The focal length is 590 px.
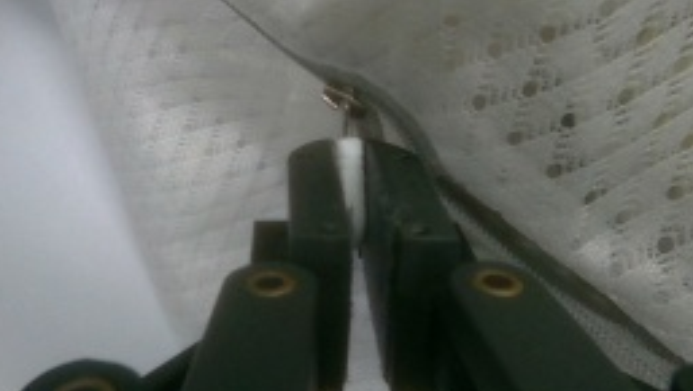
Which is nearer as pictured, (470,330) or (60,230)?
(470,330)

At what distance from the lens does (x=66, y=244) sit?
0.15 metres

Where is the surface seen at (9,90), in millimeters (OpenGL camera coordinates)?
(-96, 30, -156)

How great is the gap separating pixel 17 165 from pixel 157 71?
6.4cm

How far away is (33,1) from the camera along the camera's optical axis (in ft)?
0.53

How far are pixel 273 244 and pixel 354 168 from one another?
2.0cm

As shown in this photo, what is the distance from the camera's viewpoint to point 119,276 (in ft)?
0.50

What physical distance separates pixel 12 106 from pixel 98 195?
37mm

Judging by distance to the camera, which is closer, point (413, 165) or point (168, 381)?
point (168, 381)

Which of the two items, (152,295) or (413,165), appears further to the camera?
(152,295)

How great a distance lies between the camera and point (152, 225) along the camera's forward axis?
13.6cm

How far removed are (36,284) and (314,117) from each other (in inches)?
3.63

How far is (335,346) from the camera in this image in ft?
0.25

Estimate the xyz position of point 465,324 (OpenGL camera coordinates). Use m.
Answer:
(0.012, -0.014, -0.065)

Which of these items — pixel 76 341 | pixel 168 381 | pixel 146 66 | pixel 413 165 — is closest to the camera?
pixel 168 381

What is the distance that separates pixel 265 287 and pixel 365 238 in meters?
0.02

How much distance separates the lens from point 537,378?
5.5 centimetres

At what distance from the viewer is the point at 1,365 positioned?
14.6 centimetres

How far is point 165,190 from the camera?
0.13 metres

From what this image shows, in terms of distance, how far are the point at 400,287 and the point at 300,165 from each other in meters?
0.03

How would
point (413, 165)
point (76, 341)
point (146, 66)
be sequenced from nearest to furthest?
point (413, 165) < point (146, 66) < point (76, 341)

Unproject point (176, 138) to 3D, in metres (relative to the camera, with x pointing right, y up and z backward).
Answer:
(-0.037, 0.012, -0.123)

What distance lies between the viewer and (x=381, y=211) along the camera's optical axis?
8.1 centimetres
